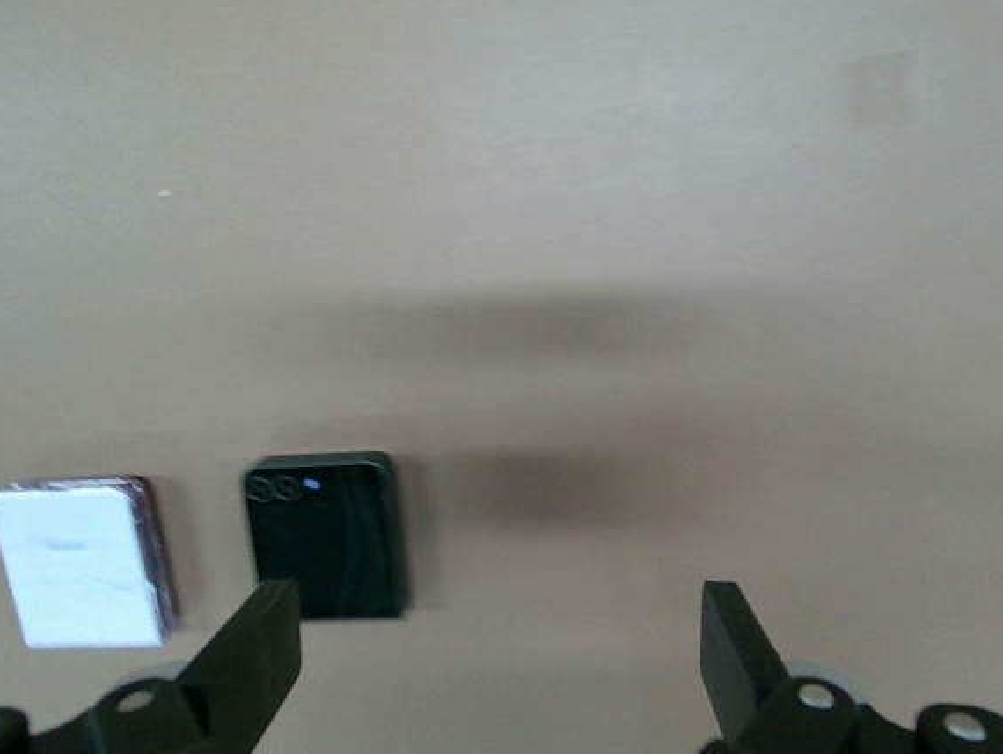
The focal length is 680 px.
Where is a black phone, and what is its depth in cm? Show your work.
Position in the image: (322, 532)
Opposite edges: (251, 541), (406, 534)
Span in the image = √((406 - 251)² + (541 - 534)²) = 155 px
Actual span ≈ 7.5 cm
Distance from the camera = focal length · actual span / span in the image = 680 · 7.5 / 155 = 32.9 cm
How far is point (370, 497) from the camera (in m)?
0.322
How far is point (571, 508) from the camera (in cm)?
33.1
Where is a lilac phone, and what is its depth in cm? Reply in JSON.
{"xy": [83, 566], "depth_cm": 33.3}
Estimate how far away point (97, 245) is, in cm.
31.8
